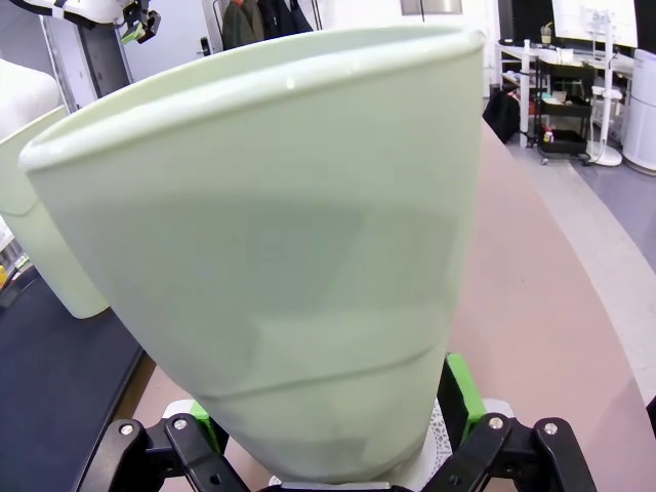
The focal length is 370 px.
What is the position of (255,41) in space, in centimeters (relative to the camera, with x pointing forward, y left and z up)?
(305.7, 70.7, 204.4)

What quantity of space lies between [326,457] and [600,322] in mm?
184

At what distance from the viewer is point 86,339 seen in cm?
23.9

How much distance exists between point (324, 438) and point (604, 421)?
146mm

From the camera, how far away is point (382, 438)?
3.57 inches

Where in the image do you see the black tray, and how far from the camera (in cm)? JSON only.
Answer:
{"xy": [51, 379], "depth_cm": 20.8}

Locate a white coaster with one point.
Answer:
(443, 443)

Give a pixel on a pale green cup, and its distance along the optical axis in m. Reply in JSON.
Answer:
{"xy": [297, 277], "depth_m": 0.061}

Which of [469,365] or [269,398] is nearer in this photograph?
[269,398]

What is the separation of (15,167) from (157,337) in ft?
0.695

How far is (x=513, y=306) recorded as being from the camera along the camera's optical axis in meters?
0.204

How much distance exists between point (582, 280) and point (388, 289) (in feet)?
0.701

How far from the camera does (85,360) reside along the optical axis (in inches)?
8.68

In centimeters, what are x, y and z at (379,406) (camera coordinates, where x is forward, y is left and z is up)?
(8.1, -1.1, -3.4)

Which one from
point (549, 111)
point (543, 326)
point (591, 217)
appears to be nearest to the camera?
point (543, 326)

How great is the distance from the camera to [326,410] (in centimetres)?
7.8

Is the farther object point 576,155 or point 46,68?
point 46,68

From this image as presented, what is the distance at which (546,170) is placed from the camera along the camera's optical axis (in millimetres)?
2097

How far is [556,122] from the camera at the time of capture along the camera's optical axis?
2237 mm

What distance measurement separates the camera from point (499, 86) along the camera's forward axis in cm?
271.3
